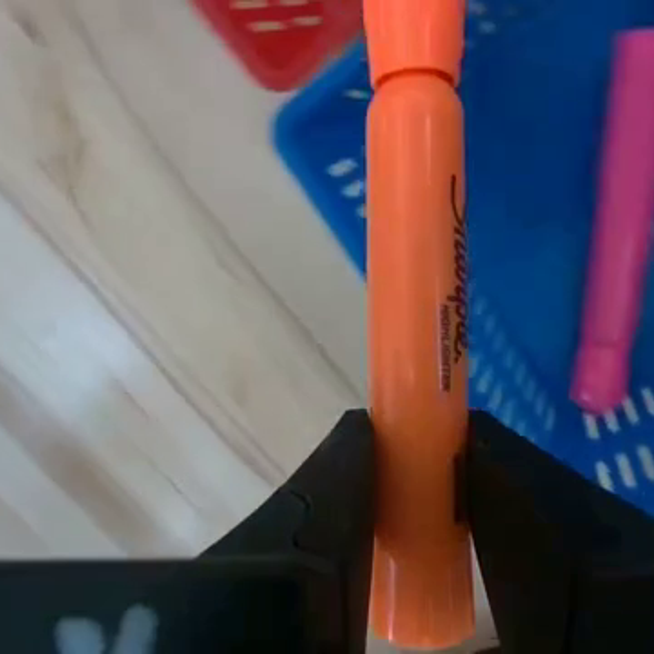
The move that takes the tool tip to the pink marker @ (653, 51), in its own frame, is 66mm right, 70mm up and 75mm forward.
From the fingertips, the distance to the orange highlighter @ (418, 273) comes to 33mm.
